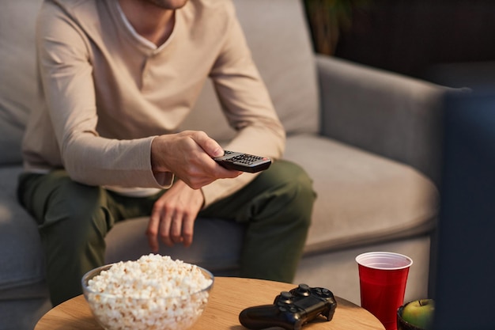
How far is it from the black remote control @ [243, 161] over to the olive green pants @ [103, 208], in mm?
471 mm
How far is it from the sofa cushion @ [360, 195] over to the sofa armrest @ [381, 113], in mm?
375 mm
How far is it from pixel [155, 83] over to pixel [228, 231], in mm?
384 mm
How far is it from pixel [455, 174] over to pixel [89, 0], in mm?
1356 mm
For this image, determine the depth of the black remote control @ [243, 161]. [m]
2.192 m
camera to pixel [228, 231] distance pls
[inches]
106.2 in
